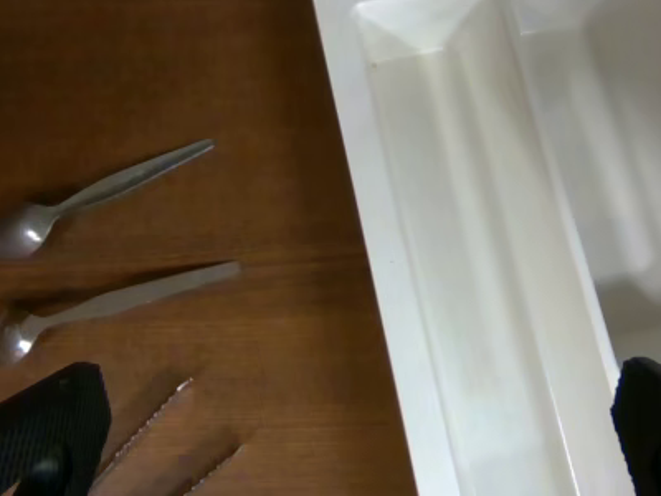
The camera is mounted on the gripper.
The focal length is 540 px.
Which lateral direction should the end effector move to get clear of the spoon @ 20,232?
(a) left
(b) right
b
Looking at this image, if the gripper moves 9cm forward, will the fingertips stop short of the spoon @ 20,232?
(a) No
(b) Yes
b
